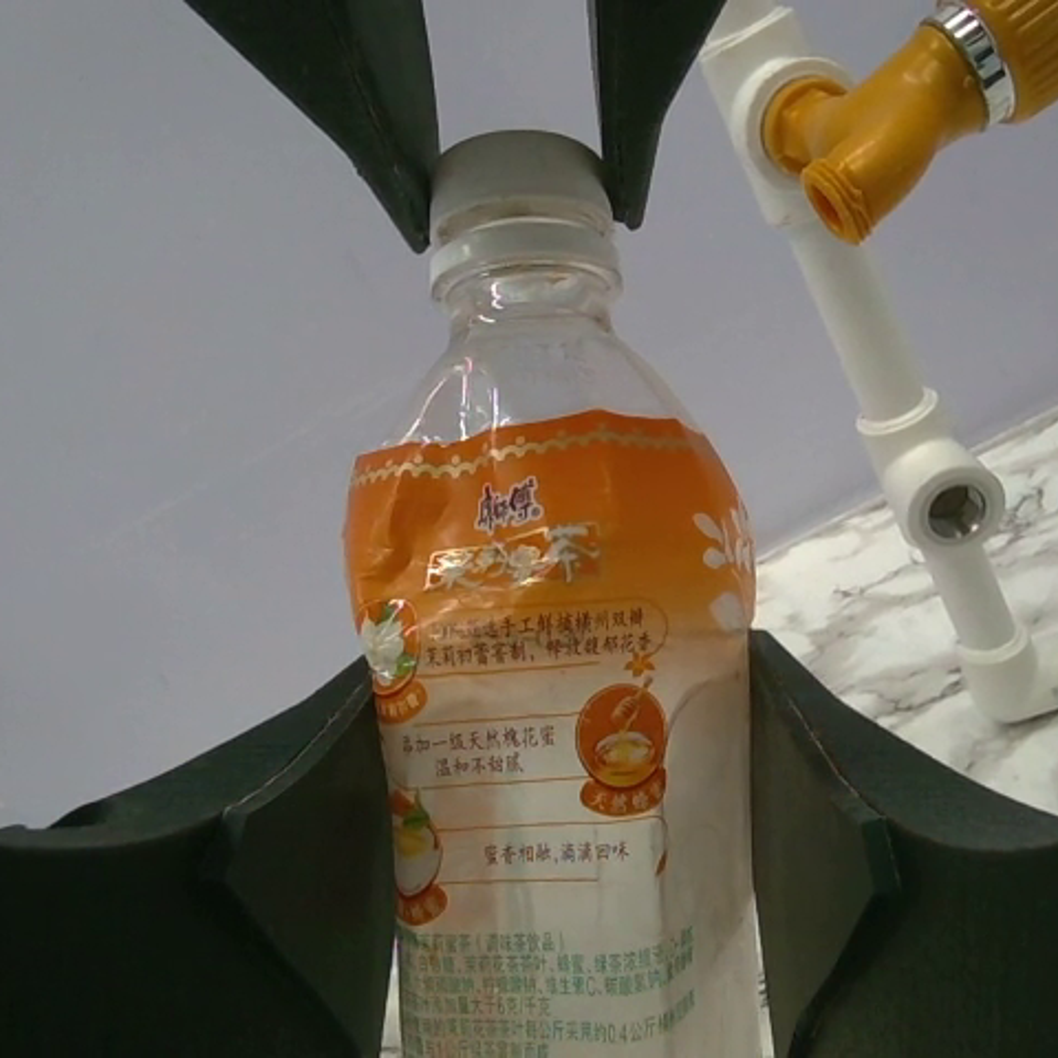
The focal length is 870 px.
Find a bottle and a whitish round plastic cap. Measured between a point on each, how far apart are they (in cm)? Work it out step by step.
Bottle: at (549, 549), depth: about 10.5 cm
Whitish round plastic cap: at (519, 197), depth: about 12.2 cm
Difference across the image: about 5.0 cm
Depth difference = 12.2 - 10.5 = 1.7 cm
Straight-line distance = sqrt(difference across the image^2 + depth difference^2) = sqrt(5.0^2 + 1.7^2) = 5.3 cm
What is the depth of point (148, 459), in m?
0.59
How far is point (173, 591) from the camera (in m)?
0.64
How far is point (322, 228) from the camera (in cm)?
54.7
